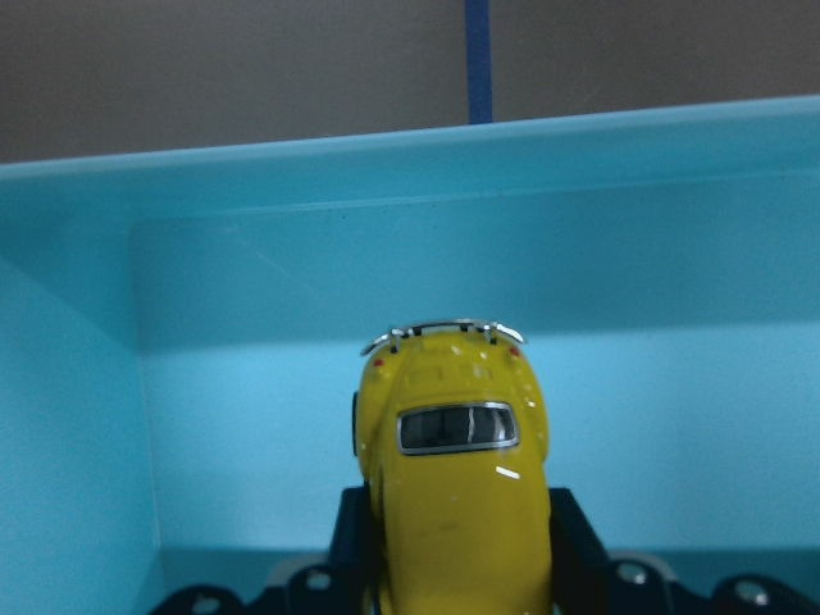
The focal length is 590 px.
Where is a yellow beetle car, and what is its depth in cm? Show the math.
Position in the image: (451, 432)
Edge pixels: (362, 469), (543, 466)
Size in the image = sqrt((543 - 362)**2 + (469 - 466)**2) = 181 px
Physical size ~ 4.3 cm
Depth = focal length * physical size / size in the image = 590 * 4.3 / 181 = 14.0 cm
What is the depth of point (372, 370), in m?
0.144
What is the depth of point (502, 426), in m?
0.131
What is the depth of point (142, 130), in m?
0.270
